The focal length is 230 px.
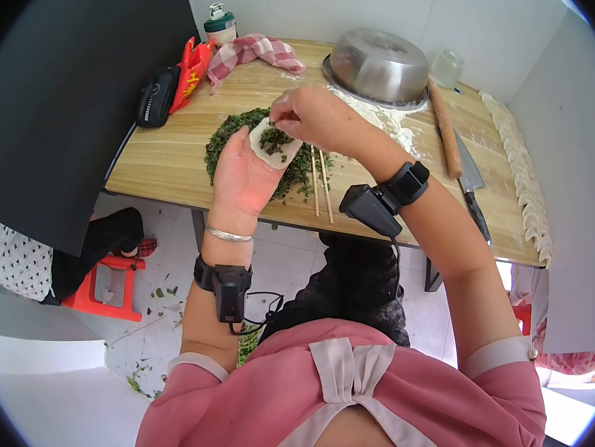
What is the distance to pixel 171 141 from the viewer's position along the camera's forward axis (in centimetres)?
42.0

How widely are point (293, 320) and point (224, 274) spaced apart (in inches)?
10.75

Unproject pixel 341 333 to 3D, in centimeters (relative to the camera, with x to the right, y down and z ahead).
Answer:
(7.8, 19.3, 36.5)

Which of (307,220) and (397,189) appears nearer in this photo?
(397,189)

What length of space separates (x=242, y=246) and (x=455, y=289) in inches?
10.75

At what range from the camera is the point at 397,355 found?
0.220m

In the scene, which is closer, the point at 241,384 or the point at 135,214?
the point at 241,384

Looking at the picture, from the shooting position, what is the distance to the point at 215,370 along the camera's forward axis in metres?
0.220

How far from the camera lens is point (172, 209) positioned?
1125 mm

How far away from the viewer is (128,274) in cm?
89.1

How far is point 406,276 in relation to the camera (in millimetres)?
993

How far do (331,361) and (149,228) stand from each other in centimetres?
124.2

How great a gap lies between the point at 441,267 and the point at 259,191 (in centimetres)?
24.7

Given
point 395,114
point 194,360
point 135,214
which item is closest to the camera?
point 194,360

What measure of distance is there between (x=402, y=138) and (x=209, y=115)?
417mm

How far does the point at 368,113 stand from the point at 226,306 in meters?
0.453

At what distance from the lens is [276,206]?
37.0 cm

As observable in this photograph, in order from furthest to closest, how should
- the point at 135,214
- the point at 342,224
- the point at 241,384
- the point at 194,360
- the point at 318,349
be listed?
the point at 135,214 → the point at 342,224 → the point at 318,349 → the point at 194,360 → the point at 241,384

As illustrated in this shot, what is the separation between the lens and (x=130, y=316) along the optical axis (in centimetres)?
92.3

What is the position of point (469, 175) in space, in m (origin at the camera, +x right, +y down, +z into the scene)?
(0.370, -0.104, 0.385)

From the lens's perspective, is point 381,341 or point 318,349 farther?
point 381,341

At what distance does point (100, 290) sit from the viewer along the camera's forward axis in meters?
0.912

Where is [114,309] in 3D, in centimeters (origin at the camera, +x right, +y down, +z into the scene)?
(-103.7, 48.4, 91.7)
